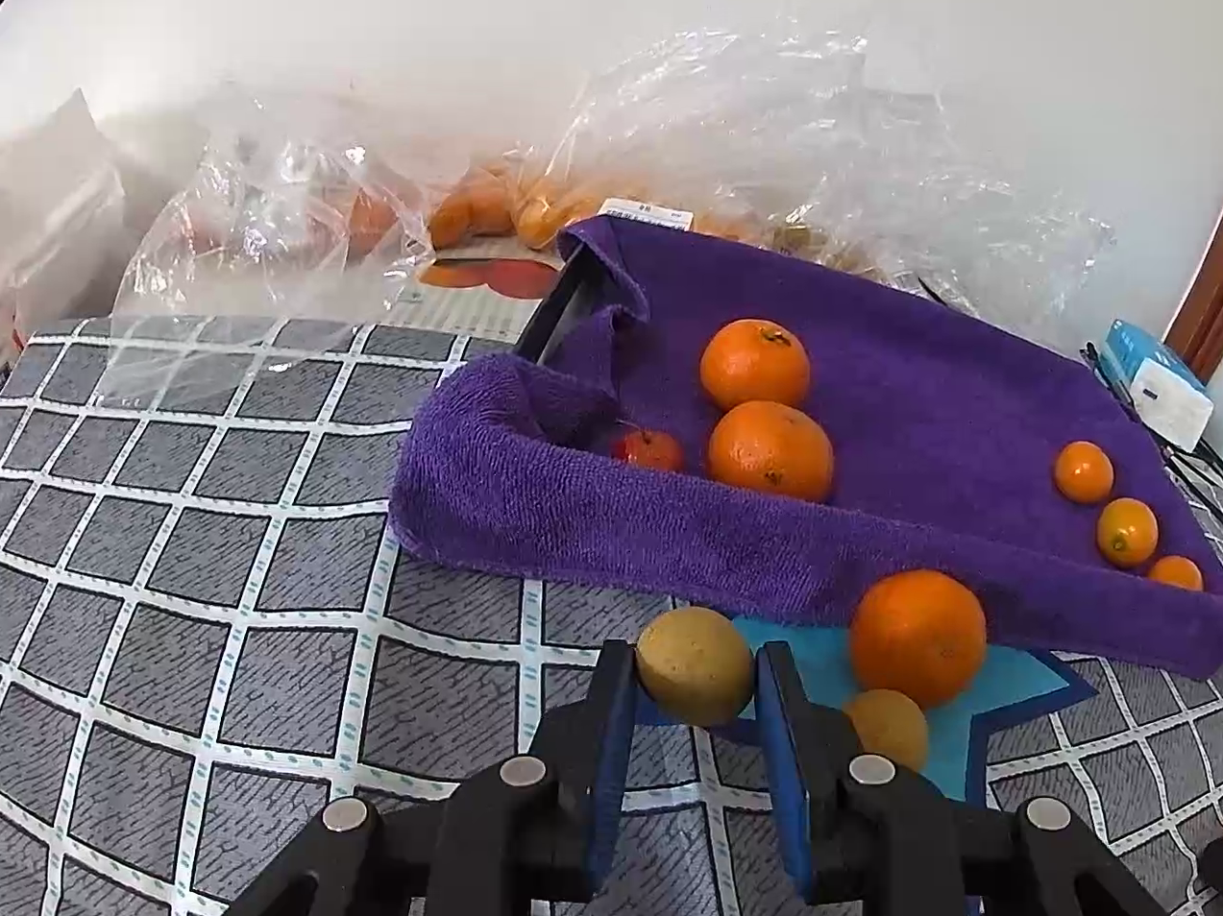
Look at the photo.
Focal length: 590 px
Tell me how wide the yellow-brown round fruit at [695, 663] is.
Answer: 0.021 m.
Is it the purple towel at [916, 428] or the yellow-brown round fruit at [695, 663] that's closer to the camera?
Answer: The yellow-brown round fruit.
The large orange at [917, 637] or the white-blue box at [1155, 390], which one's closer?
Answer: The large orange.
